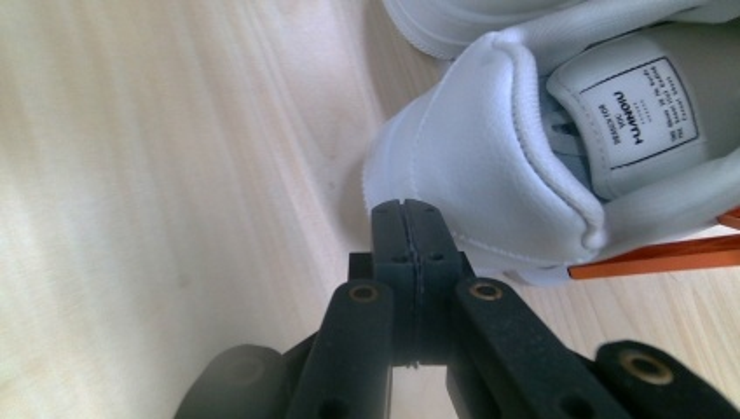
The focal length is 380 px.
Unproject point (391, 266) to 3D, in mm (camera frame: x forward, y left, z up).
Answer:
(81, -5, -12)

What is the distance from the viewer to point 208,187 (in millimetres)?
188

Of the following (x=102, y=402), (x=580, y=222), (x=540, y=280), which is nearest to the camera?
(x=580, y=222)

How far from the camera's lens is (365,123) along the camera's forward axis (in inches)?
8.10

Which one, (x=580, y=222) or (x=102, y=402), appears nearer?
(x=580, y=222)

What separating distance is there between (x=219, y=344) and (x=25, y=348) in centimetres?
8.1

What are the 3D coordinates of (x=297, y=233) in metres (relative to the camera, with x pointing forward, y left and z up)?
(0.194, 0.037, -0.012)

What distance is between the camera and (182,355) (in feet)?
0.585

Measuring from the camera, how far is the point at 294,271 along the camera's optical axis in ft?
0.628

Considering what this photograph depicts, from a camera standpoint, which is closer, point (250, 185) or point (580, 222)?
point (580, 222)

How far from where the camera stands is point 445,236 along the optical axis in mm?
90

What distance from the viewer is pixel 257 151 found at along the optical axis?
19.4 centimetres

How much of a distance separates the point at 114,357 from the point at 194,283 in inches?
1.84

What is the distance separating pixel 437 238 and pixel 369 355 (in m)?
0.039

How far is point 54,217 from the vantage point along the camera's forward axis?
17.4cm

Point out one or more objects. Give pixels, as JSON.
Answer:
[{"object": "white shoe", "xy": [489, 164]}]

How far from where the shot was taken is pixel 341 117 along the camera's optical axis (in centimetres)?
20.4

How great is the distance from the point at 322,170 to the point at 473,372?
146 millimetres
